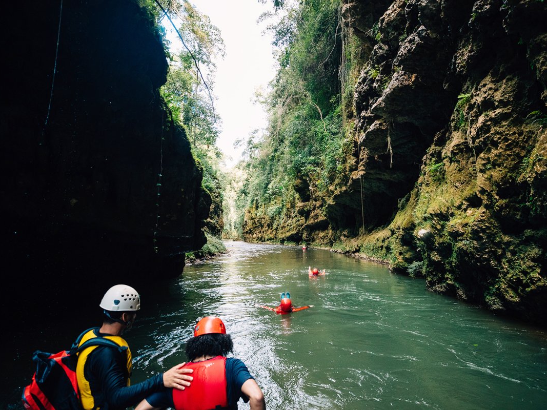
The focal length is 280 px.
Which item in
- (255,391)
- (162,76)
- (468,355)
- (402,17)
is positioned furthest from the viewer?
(402,17)

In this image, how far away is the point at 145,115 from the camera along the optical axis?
23.7ft

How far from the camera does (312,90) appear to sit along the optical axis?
23.3 m

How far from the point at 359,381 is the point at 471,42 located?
7522 millimetres

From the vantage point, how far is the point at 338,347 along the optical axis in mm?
4919

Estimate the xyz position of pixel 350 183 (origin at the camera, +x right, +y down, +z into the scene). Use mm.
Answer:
(4640, -1290, 17142)

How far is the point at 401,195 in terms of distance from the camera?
623 inches

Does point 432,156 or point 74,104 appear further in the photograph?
point 432,156

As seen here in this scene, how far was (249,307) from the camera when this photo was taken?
749cm

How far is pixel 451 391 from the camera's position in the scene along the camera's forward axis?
352 centimetres

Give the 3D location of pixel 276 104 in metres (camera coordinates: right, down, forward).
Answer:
(0.25, -10.73, 30.27)

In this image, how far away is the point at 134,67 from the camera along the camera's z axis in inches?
255

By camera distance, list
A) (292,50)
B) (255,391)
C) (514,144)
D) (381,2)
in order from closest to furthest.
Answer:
(255,391), (514,144), (381,2), (292,50)

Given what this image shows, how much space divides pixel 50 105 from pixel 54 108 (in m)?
0.12

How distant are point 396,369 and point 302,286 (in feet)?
19.8

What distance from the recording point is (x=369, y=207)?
18576 mm

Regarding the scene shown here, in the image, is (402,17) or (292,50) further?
(292,50)

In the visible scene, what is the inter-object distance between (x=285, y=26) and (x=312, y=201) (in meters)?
15.3

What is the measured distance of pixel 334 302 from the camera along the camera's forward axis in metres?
7.86

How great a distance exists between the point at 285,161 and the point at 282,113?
5.70 m

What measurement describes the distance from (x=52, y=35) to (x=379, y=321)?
8.35 m

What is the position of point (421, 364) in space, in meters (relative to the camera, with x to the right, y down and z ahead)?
(2.20, 2.37, 4.22)
